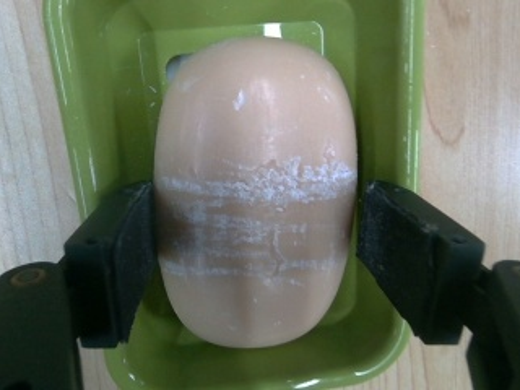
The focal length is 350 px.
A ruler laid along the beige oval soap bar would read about 7.3 cm.
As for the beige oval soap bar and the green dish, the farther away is the green dish.
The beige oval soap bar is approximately 4.6 cm in width.
